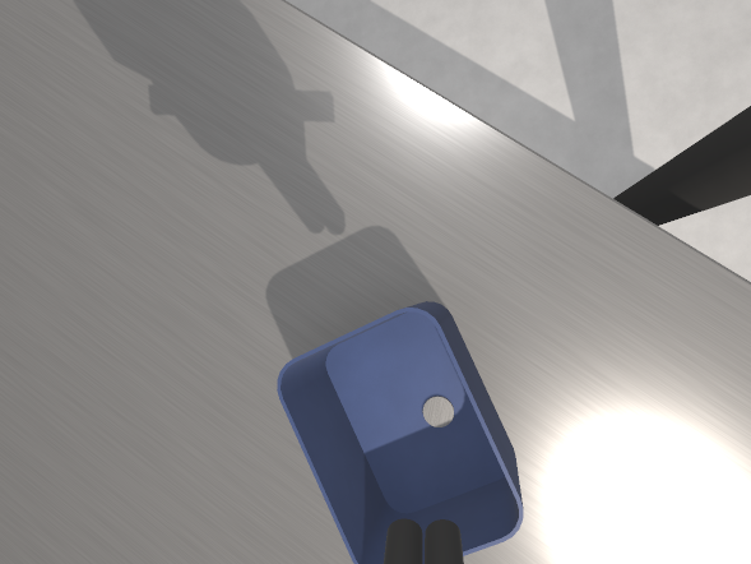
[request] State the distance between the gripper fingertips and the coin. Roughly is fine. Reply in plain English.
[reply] The coin is located 185mm from the end effector's fingertips.
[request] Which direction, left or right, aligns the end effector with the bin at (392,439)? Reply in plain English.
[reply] For alignment with the bin, the direction of travel is left.
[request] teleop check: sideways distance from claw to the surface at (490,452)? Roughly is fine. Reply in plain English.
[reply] The left-right offset of the surface at (490,452) with respect to the end effector is 47mm to the right.
